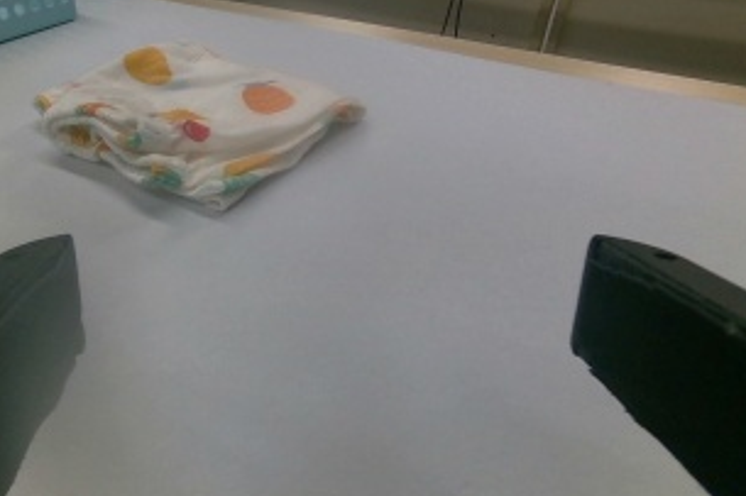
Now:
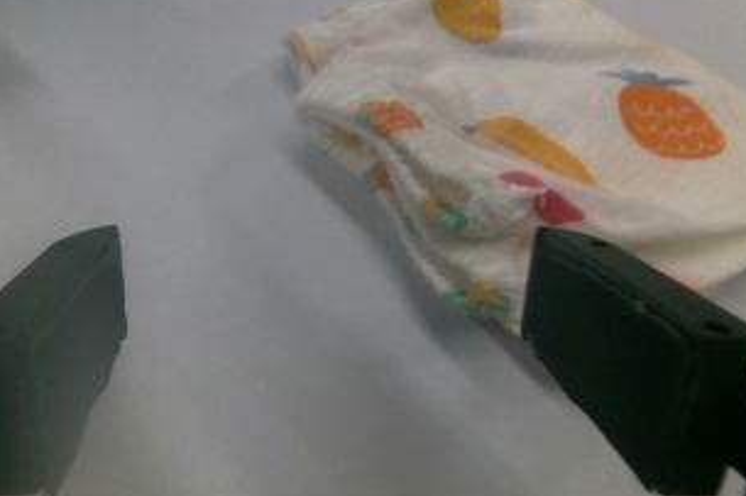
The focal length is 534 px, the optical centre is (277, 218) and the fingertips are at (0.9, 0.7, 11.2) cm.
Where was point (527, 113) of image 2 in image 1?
[188, 107]
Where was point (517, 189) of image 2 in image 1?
[172, 122]
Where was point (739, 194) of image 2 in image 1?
[300, 116]
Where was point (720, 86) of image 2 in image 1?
[291, 80]
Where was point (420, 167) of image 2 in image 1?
[113, 122]
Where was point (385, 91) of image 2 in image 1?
[93, 100]
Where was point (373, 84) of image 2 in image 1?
[85, 98]
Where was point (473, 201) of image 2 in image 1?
[140, 123]
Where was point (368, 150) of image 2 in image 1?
[92, 137]
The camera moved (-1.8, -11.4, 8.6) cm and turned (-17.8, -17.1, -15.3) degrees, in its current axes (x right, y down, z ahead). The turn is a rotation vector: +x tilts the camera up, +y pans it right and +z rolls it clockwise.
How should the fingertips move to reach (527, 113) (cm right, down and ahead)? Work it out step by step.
Same point in image 1: (188, 107)
Lens distortion: small
Corrected for the turn = (188, 107) rotated by (17.8, 17.1, 15.3) degrees = (408, -85)
Shift in y = -85 − 113 = -198 px
Pixels from centre = -85 − 218 = -303 px
Depth = (focal length × move down − pixels from centre × move ahead) ÷ shift = (534 × (-11.4) − (-303) × 8.6) ÷ (-198) = (-6087.6 − (-2605.8)) ÷ (-198) = -3481.8 ÷ (-198) = 17.6 cm
Right of the camera = (x − centre x) × depth ÷ focal length = (527 − 277) × 17.6 ÷ 534 = 8.2 cm
Down from the camera = (y − centre y) × depth ÷ focal length = (113 − 218) × 17.6 ÷ 534 = -3.5 cm
From the fingertips = (right, down, depth) − fingertips = (8.2, -3.5, 17.6) − (0.9, 0.7, 11.2) = (7.3, -4.2, 6.4) cm
Would the fingertips close on that exact spot? no
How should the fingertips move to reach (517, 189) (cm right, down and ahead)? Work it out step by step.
Same point in image 1: (172, 122)
Lens distortion: small
Corrected for the turn = (172, 122) rotated by (17.8, 17.1, 15.3) degrees = (386, -69)
Shift in y = -69 − 189 = -258 px
Pixels from centre = -69 − 218 = -287 px
Depth = (focal length × move down − pixels from centre × move ahead) ÷ shift = (534 × (-11.4) − (-287) × 8.6) ÷ (-258) = (-6087.6 − (-2468.2)) ÷ (-258) = -3619.4 ÷ (-258) = 14.0 cm
Right of the camera = (x − centre x) × depth ÷ focal length = (517 − 277) × 14.0 ÷ 534 = 6.3 cm
Down from the camera = (y − centre y) × depth ÷ focal length = (189 − 218) × 14.0 ÷ 534 = -0.8 cm
From the fingertips = (right, down, depth) − fingertips = (6.3, -0.8, 14.0) − (0.9, 0.7, 11.2) = (5.4, -1.5, 2.8) cm
Would the fingertips close on that exact spot? no
